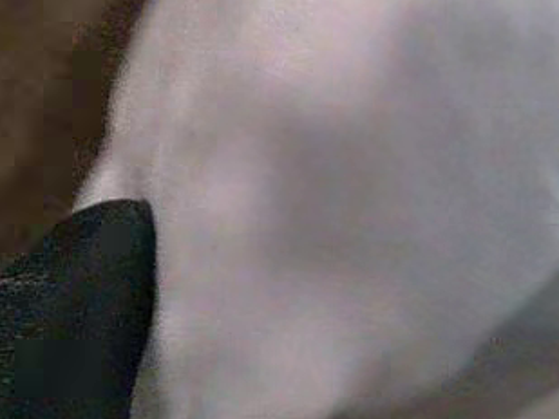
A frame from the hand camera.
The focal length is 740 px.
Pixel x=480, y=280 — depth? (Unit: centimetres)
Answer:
9.3cm
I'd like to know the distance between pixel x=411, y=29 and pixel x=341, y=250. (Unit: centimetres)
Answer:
2.7cm
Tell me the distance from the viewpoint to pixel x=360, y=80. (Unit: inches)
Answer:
3.3in
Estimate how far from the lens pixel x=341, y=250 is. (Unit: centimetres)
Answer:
8.7cm
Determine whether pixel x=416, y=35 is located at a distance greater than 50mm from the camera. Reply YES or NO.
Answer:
YES
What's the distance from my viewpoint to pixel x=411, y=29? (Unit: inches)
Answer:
3.4in
